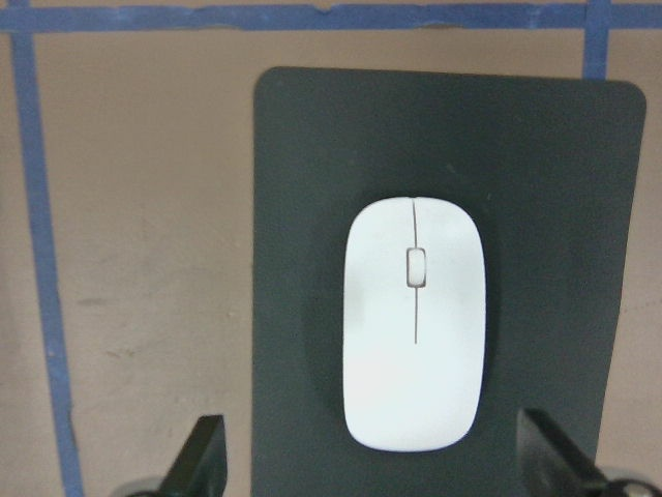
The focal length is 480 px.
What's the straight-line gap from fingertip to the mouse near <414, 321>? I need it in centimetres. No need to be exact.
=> 5 cm
